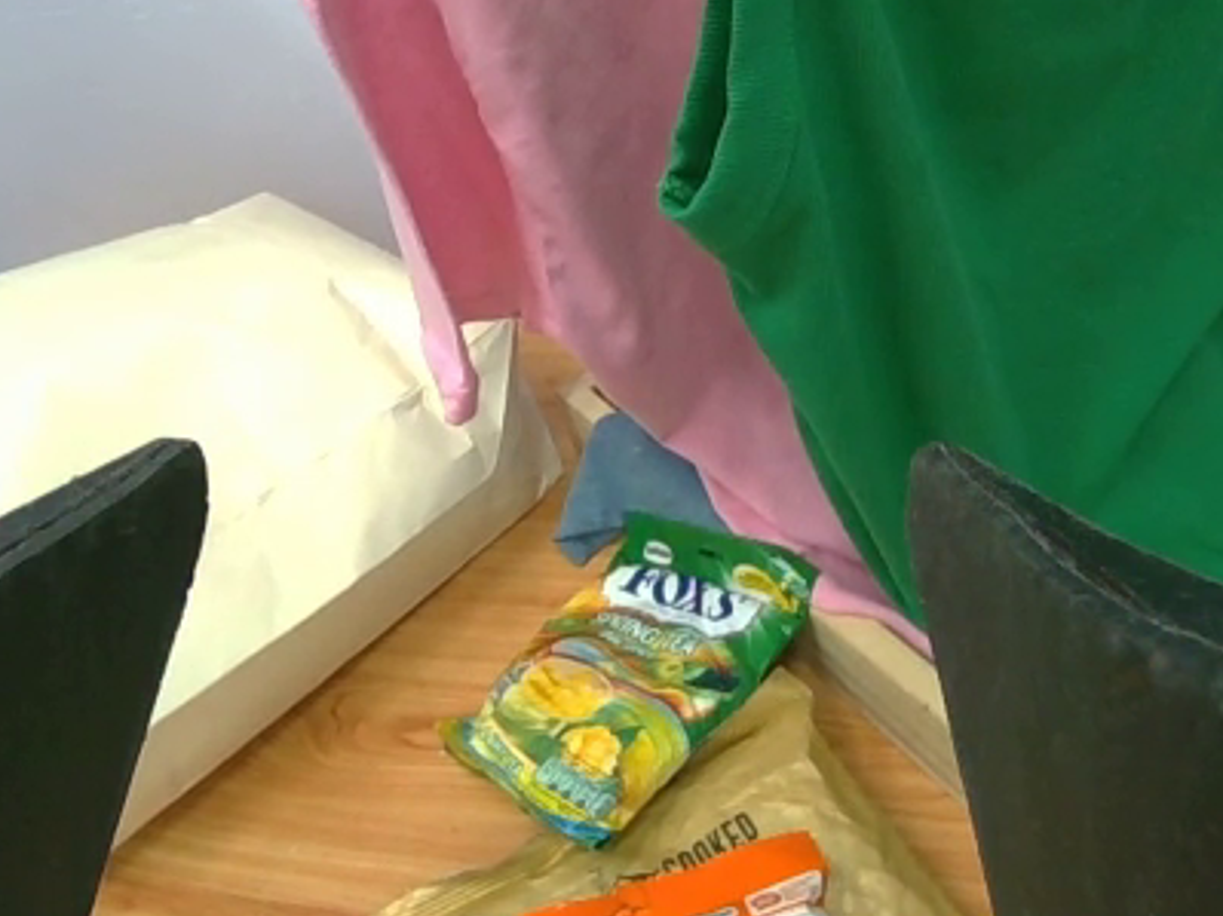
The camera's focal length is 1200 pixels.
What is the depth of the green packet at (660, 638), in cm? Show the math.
Real span ~ 15.0 cm
Endpoints: (516, 798), (749, 542)
Apparent span = sqrt((749 - 516)**2 + (798 - 542)**2) = 346 px
Distance = focal length * real span / apparent span = 1200 * 15.0 / 346 = 52.0 cm
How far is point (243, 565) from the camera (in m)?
0.547
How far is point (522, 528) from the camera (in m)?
0.652
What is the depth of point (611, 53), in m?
0.414
